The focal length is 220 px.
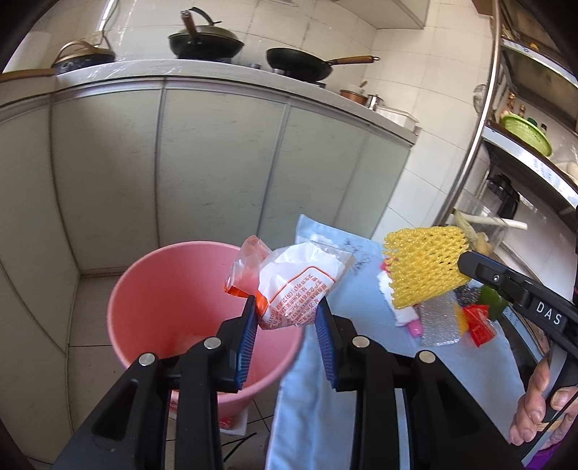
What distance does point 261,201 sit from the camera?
2.722ft

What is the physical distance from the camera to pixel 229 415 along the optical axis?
278mm

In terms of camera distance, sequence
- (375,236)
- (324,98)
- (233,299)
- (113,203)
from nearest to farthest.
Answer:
(233,299), (113,203), (324,98), (375,236)

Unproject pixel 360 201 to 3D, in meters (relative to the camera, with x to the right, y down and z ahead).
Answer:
(0.377, -0.224, 1.088)

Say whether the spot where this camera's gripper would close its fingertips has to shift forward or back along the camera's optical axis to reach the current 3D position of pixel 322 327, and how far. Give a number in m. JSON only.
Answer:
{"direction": "back", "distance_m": 0.033}

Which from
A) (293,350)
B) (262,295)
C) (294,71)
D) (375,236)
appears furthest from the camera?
(375,236)

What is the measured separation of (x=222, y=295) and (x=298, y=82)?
0.657 m

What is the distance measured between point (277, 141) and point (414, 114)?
858 mm

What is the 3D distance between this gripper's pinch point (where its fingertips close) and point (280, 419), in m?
0.115

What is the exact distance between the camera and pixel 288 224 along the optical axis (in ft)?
3.168

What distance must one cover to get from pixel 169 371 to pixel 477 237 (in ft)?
2.797

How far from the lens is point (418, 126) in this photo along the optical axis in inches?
36.73

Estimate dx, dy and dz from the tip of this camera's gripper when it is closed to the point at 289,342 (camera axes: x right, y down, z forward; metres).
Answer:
(0.002, 0.068, 0.090)

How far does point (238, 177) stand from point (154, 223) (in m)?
0.338

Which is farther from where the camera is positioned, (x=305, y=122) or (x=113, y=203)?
(x=305, y=122)

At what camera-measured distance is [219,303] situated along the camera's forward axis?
0.360m

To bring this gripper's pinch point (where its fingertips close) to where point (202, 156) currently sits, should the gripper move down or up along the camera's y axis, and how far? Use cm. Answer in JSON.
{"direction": "up", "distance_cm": 31.1}

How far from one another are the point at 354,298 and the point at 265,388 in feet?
0.622

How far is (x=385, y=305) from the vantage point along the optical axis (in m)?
0.314

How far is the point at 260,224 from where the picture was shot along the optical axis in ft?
2.945

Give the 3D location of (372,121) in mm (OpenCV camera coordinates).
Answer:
(357, -519, 785)

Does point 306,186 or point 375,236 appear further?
point 375,236

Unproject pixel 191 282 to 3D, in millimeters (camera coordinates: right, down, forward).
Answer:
(-150, 59, 324)

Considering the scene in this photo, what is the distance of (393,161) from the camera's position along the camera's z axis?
1.011m

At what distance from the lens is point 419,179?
1.005 meters

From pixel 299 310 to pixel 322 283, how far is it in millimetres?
18
